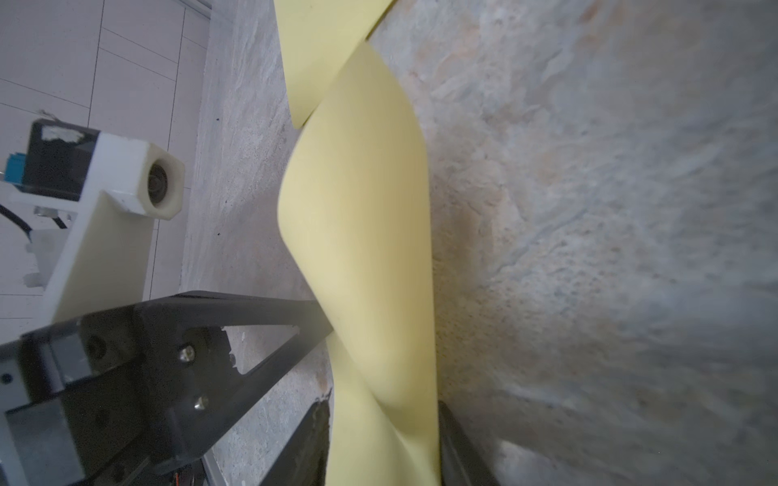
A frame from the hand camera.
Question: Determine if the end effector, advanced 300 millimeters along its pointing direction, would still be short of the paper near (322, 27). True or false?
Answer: False.

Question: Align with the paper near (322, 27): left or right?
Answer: Left.

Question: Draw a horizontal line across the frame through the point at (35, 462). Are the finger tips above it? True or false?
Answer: True.

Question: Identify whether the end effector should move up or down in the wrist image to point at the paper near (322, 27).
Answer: Up.

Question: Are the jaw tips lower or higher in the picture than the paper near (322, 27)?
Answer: Lower.

